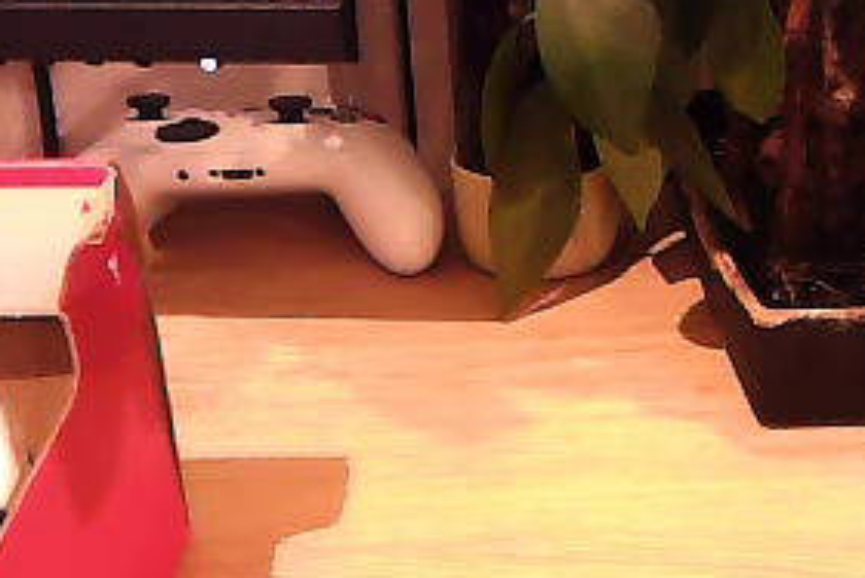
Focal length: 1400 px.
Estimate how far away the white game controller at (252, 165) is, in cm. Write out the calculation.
Real size ≈ 13.9 cm
Edge pixels: (107, 136), (440, 203)
Size in pixels = sqrt((440 - 107)^2 + (203 - 136)^2) = 340 px
Depth = focal length * real size / size in pixels = 1400 * 13.9 / 340 = 57.2 cm
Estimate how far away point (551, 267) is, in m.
0.516
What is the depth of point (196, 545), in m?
0.400
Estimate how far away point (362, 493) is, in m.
0.421
